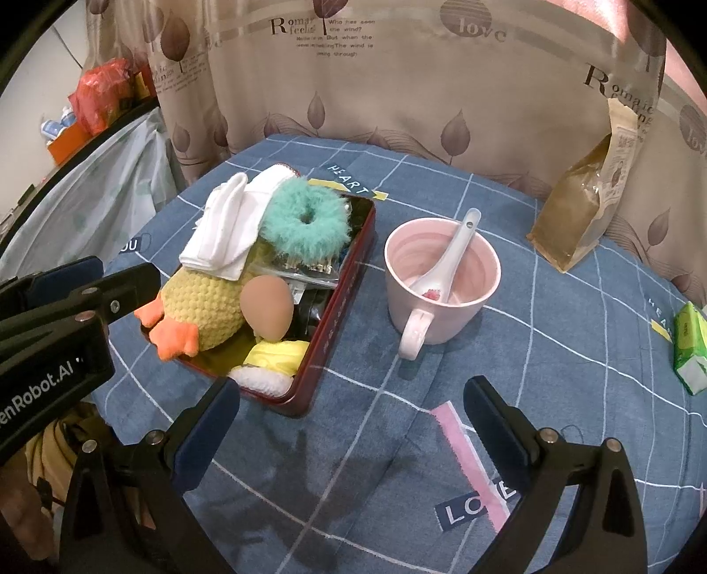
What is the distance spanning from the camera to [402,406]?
0.672 feet

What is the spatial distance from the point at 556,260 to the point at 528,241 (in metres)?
0.049

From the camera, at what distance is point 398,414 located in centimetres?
20.1

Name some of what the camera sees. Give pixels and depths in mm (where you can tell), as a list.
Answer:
- white spoon (446, 261): 231 mm
- pink mug (425, 313): 183 mm
- tan makeup sponge (267, 307): 188 mm
- green carton (689, 349)
- brown pouch (583, 212)
- dark red tin box (340, 305): 233 mm

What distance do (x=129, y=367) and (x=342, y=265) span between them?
267mm

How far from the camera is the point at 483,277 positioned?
0.208 metres

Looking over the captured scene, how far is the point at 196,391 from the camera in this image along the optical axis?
0.215 meters

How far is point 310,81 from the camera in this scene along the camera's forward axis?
0.404 m

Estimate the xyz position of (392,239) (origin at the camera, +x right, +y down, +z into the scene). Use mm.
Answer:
(33, -49, 215)

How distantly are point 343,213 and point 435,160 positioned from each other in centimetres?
32.9

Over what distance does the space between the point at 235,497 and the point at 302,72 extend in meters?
0.645

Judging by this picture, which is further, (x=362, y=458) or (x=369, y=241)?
(x=369, y=241)

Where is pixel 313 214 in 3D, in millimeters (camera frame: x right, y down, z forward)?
(-32, -71, 219)

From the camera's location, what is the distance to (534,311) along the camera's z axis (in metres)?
0.251

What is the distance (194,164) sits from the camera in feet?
1.947

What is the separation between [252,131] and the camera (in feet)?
1.803

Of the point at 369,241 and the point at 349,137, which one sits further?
the point at 349,137

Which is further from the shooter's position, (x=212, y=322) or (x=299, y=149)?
(x=299, y=149)
